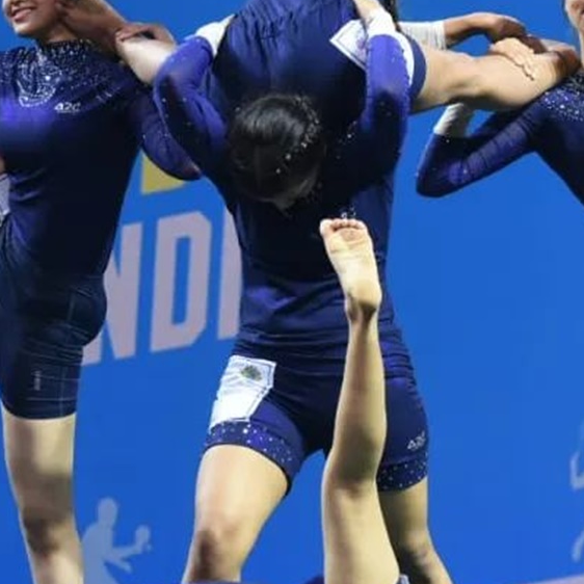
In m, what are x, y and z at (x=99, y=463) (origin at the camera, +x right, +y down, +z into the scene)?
(-0.51, 0.46, 11.62)

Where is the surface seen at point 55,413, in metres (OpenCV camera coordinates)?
(-0.46, 0.24, 8.53)

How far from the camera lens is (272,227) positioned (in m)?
7.46

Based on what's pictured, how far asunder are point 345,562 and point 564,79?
6.28 ft

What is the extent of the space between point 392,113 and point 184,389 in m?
4.58

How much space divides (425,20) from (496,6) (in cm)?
24

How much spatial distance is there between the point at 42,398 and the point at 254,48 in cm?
125

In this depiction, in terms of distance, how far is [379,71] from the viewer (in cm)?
709

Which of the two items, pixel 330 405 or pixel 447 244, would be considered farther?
pixel 447 244

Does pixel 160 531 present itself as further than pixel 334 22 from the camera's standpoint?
Yes

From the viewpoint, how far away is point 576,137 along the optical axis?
8125 mm

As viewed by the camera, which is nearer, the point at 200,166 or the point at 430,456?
the point at 200,166

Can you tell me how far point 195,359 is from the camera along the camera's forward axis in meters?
11.6

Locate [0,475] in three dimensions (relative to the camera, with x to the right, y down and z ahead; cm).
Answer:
(-78, 49, 1163)

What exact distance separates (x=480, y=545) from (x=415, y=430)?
3887mm

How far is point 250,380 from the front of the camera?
752cm

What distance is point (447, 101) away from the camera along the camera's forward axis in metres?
7.74

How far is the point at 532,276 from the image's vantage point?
11.4 m

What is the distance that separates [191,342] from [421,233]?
27.6 inches

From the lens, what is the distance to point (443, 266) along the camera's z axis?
11465mm

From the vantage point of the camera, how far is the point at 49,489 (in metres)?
8.48
